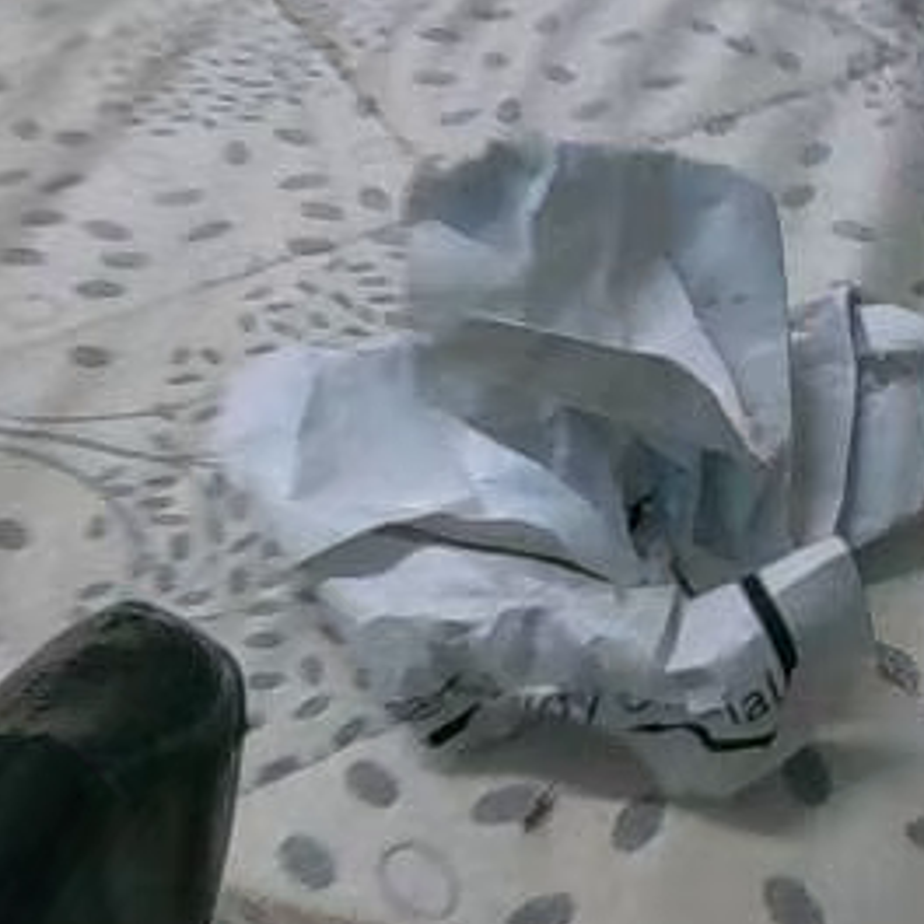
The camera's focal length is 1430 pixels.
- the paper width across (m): 0.06
